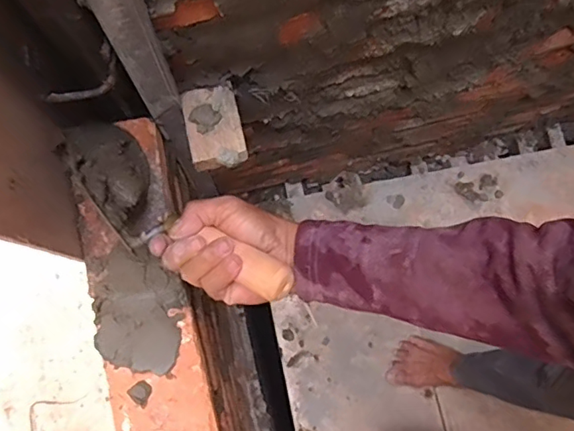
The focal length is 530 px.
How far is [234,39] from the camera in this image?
0.505 meters

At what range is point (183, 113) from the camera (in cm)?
57.9

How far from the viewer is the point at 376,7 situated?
512mm

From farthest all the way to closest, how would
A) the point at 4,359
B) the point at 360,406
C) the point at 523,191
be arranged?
the point at 523,191 → the point at 360,406 → the point at 4,359

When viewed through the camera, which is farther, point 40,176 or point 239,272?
point 40,176

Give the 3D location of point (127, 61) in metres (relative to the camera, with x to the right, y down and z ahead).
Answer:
(-0.137, -0.132, 0.453)

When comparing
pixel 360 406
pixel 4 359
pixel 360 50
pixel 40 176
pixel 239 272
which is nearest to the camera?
pixel 239 272

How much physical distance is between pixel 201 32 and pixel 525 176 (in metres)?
0.953

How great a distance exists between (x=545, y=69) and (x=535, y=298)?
0.636 metres

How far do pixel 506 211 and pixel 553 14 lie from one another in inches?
23.89

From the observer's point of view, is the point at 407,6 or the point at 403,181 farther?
the point at 403,181

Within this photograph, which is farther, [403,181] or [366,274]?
[403,181]

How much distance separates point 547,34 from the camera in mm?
707

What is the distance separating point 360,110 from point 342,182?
0.408m

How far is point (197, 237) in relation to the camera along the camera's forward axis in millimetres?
431

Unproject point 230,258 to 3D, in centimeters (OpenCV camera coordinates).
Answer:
(-4.4, 3.4, 41.5)

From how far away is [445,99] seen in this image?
849 mm

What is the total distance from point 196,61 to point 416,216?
2.541ft

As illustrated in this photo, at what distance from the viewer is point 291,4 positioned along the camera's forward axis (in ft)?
1.558

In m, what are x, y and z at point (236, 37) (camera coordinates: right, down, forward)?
(-0.049, -0.170, 0.504)

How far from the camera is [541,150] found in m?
1.213

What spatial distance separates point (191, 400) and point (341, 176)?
2.448 feet

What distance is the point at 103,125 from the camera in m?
0.561
